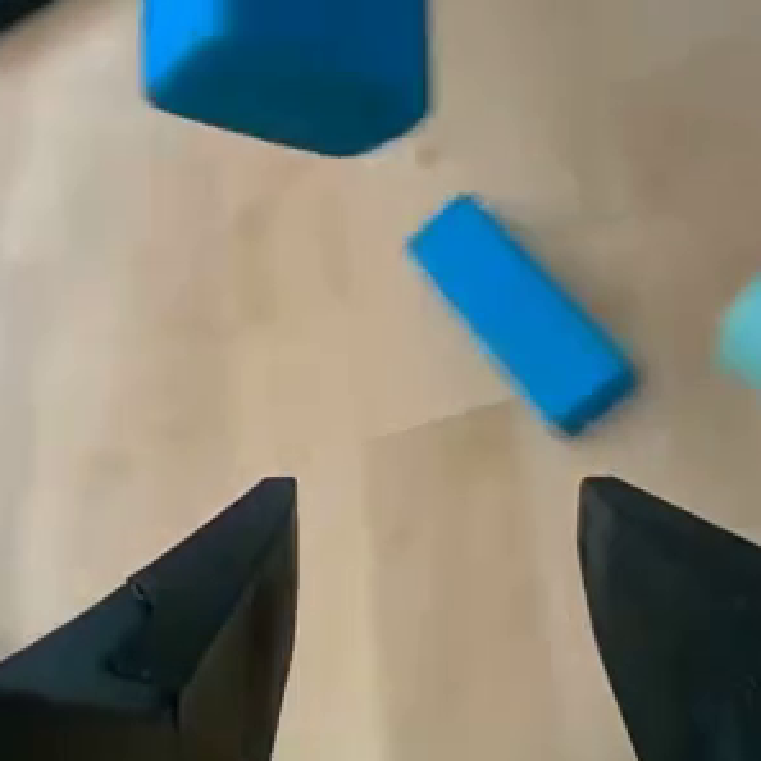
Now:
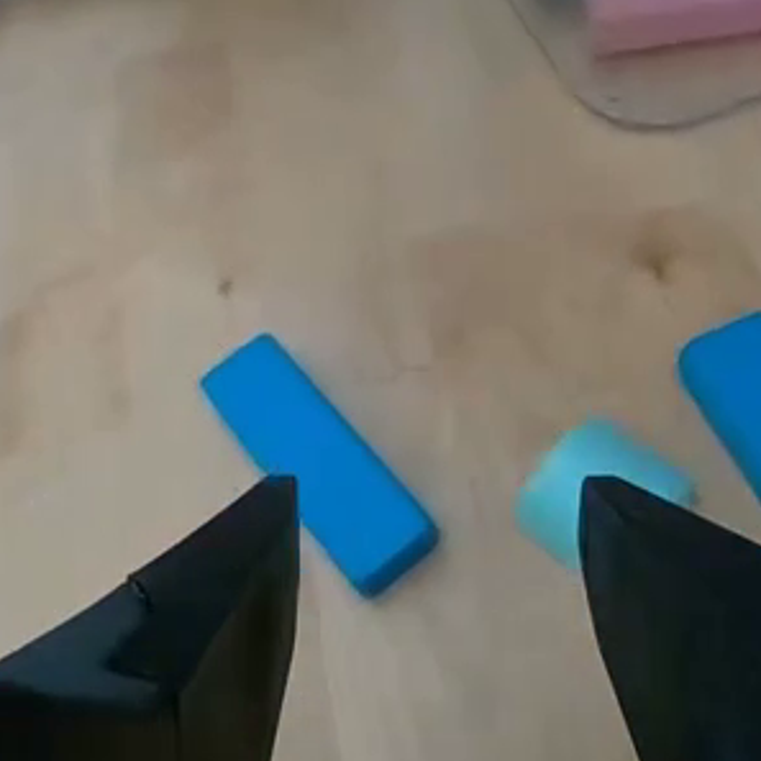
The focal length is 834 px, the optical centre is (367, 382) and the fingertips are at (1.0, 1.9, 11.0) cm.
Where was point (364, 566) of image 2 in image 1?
[559, 409]
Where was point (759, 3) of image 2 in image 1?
out of view
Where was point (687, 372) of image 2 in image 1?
out of view
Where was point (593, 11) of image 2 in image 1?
out of view
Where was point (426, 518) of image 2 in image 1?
[621, 362]
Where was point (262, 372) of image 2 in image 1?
[464, 234]
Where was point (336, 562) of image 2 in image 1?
[538, 403]
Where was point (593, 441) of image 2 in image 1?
out of view
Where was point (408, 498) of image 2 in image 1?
[604, 343]
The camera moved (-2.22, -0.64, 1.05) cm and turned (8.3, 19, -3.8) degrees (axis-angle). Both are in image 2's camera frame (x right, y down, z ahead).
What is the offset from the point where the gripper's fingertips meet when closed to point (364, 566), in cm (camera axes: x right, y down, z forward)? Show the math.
In image 1: (559, 409)
Lens distortion: small
Corrected for the turn = (559, 409) rotated by (-8.3, -19, 3.8) degrees = (273, 534)
Parallax in x = 273 - 364 = -91 px
Pixels from centre = 273 - 367 = -94 px
Depth = (focal length · move right - pixels from centre · move ahead) / parallax = (834 · (-2.22) - (-94) · 1.05) / (-91) = (-1851.48 - (-98.7)) / (-91) = -1752.78 / (-91) = 19.3 cm
Right of the camera = (x - centre x) · depth / focal length = (364 - 367) · 19.3 / 834 = -0.1 cm
Down from the camera = (y - centre y) · depth / focal length = (566 - 382) · 19.3 / 834 = 4.3 cm
Offset = (right, down, depth) - fingertips = (-0.1, 4.3, 19.3) - (1.0, 1.9, 11.0) = (-1.1, 2.4, 8.3) cm
Between the fingers? no
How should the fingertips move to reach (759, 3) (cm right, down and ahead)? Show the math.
In image 1: out of view, so can't triangulate
Estimated depth ≈ 26.7 cm
Right of the camera ≈ 12.7 cm
Down from the camera ≈ -12.3 cm
Offset = (right, down, depth) - fingertips = (12.7, -12.3, 26.7) - (1.0, 1.9, 11.0) = (11.7, -14.2, 15.7) cm
Between the fingers? no
